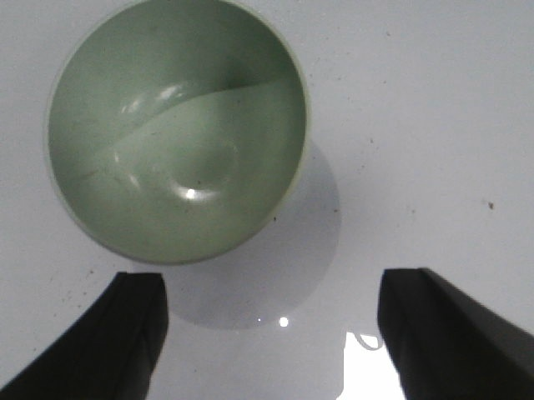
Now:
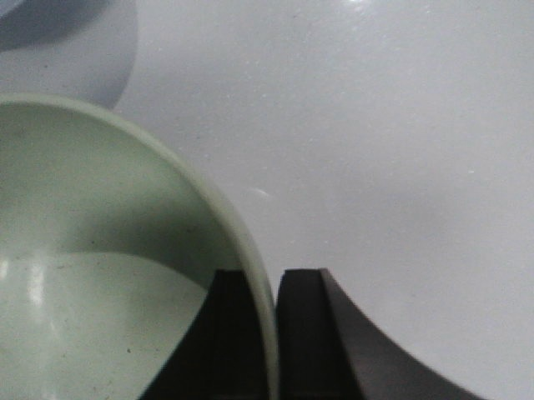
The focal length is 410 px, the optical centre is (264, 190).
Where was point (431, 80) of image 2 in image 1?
[48, 59]
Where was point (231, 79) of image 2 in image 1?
out of view
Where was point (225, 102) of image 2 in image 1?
out of view
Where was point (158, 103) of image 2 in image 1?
out of view
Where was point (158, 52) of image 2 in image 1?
out of view
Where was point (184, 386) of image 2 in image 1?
on the gripper
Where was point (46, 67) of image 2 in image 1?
out of view
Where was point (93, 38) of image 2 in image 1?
out of view
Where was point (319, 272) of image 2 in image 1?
on the gripper
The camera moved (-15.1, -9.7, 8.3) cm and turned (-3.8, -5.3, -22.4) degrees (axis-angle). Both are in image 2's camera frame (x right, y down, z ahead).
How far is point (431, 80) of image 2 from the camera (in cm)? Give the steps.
In image 1: (48, 59)
Lens distortion: small
With the camera's turn undone = (48, 59) rotated by (3.8, 5.3, 22.4) degrees = (158, -31)
Shift in x = 158 − 431 = -273 px
Pixels from centre = 158 − 264 = -106 px
Depth = (focal length × move right − pixels from centre × move ahead) ÷ shift = (410 × (-15.1) − (-106) × 8.3) ÷ (-273) = (-6191 − (-879.8)) ÷ (-273) = -5311.2 ÷ (-273) = 19.5 cm
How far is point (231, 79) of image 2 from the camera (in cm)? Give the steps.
In image 1: out of view, so can't triangulate
Depth ≈ 21.1 cm
